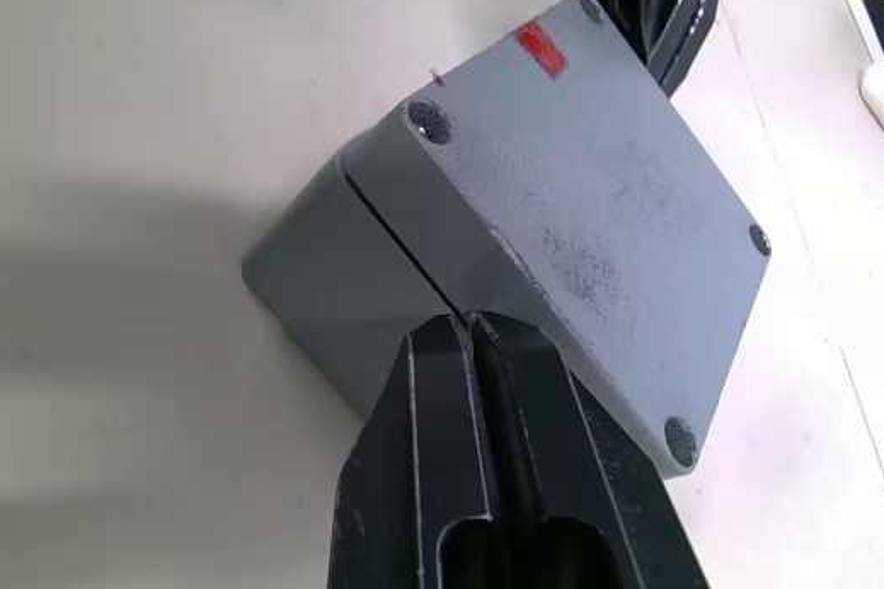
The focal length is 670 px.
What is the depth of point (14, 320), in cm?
10.2
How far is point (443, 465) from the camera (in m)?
0.07
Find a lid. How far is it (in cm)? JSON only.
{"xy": [596, 215], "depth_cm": 11.0}
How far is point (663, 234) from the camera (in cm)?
12.0
